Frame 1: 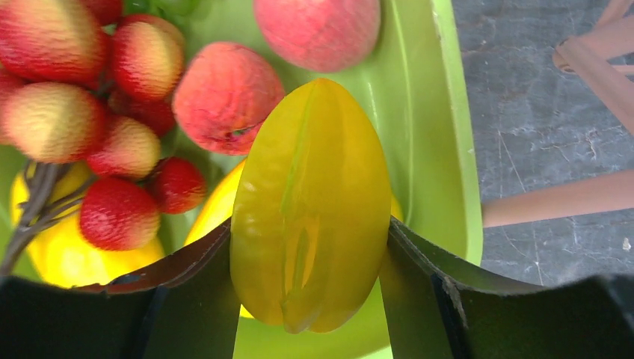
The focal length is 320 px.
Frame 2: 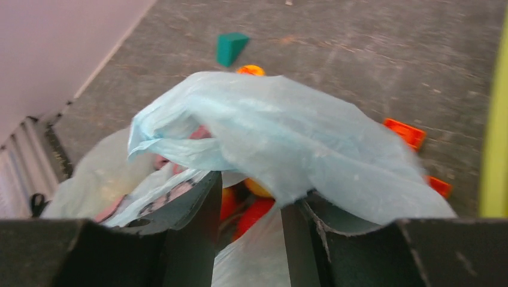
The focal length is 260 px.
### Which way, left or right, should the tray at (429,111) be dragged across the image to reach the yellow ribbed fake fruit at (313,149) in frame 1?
left

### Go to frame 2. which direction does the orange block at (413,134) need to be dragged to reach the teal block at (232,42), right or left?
left

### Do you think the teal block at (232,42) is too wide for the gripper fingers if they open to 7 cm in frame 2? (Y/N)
N

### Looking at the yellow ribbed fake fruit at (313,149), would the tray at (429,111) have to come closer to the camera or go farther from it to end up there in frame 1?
closer

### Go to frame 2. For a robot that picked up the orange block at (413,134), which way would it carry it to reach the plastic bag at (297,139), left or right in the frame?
left

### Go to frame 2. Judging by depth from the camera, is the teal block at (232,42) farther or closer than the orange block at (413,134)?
farther

